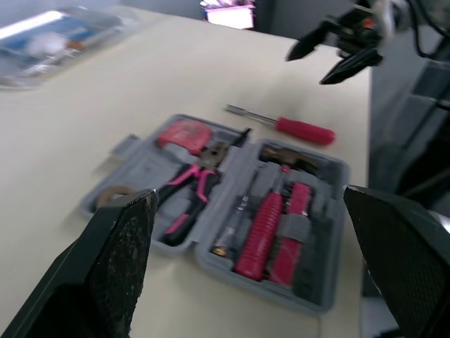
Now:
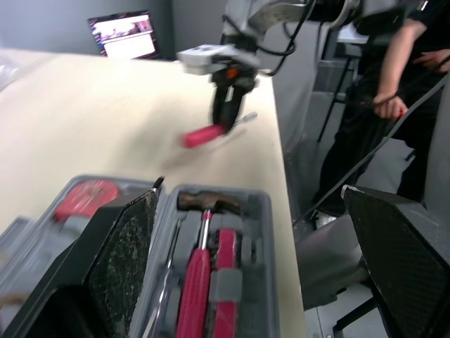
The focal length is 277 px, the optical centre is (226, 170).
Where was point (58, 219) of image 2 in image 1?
[158, 144]
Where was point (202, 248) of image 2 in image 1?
[276, 194]
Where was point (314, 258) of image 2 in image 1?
hidden
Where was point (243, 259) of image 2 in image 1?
[314, 211]
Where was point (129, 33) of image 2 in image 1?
[231, 4]
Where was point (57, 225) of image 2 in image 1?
[157, 148]
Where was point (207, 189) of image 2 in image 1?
[290, 148]
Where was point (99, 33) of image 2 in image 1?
[205, 2]
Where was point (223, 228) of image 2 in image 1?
[298, 182]
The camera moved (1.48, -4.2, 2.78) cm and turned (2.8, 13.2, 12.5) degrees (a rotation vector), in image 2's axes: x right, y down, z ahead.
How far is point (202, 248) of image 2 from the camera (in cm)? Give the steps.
Match in image 1: (276, 194)
Lens distortion: small
Without the rotation = (276, 194) rotated by (-2.8, -13.2, -12.5) degrees = (218, 203)
Disparity in y = 203 − 248 = -45 px
Pixels from centre = 203 − 170 = 33 px
Depth = (focal length × move down − pixels from centre × move ahead) ÷ disparity = (277 × (-4.2) − 33 × 2.78) ÷ (-45) = (-1163.4 − 91.74) ÷ (-45) = -1255.14 ÷ (-45) = 27.9 cm
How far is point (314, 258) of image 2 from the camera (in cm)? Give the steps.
Match in image 1: hidden, so can't triangulate
Estimated depth ≈ 41.7 cm
